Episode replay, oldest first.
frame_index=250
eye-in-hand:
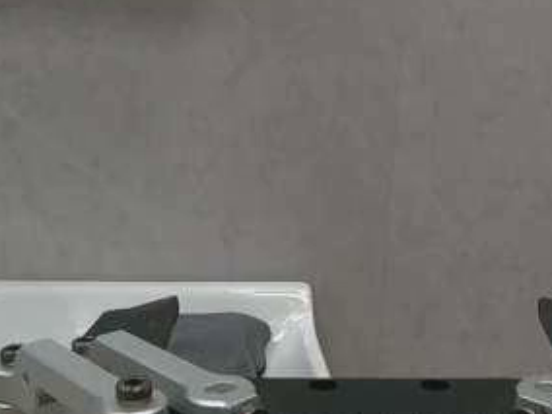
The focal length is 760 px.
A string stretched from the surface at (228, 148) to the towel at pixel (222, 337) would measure 174 mm.
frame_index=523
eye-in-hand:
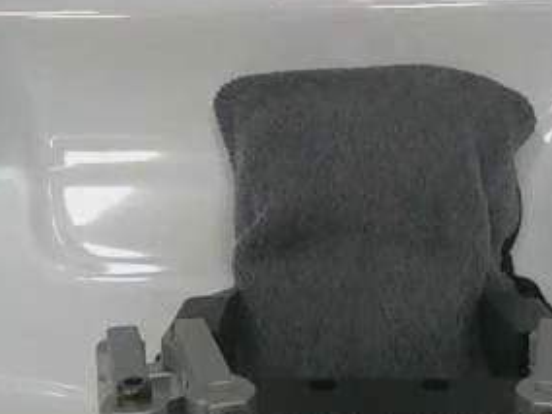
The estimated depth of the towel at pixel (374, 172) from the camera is 201 mm.
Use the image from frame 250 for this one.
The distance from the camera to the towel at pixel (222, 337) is 666 mm.
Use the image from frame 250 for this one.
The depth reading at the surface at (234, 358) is 647 mm.
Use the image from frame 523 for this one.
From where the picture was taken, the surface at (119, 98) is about 266 mm away.
